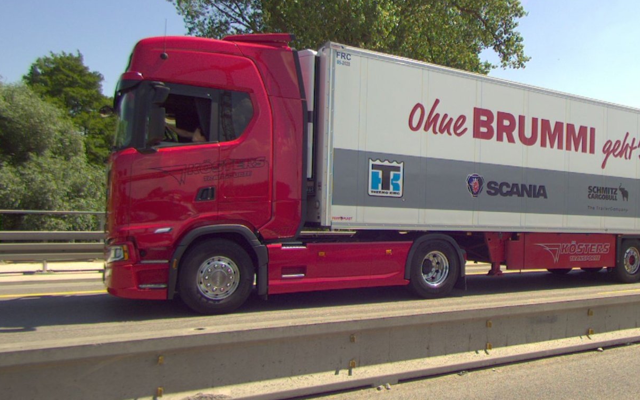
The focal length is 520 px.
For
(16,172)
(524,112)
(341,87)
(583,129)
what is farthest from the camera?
(16,172)

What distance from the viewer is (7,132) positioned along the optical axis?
49700mm

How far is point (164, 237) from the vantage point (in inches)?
293

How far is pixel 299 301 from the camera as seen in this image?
27.2ft

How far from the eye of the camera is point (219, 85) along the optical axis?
7.70 m

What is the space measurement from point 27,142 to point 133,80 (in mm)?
47655

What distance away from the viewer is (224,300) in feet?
24.9

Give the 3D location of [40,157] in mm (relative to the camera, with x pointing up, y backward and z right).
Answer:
(3192, -44903, -21783)

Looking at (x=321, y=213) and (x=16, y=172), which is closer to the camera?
(x=321, y=213)

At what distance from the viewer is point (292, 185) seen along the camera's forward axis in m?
8.08

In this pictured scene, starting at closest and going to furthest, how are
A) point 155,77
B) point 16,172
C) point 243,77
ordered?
point 155,77
point 243,77
point 16,172

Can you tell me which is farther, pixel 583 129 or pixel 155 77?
pixel 583 129

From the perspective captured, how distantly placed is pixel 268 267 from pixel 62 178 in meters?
40.8

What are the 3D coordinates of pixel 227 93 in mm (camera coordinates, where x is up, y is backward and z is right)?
(1474, -7819, -1298)

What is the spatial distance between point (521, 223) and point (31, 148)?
153ft

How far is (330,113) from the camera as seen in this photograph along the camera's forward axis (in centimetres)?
846

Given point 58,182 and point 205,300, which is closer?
point 205,300

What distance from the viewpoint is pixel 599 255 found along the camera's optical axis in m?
10.8

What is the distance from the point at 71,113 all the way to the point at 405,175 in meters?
52.1

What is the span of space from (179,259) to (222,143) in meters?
1.66

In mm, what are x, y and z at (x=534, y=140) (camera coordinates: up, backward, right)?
(1159, -10047, 4348)

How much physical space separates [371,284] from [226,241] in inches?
143

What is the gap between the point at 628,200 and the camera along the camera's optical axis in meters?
11.1
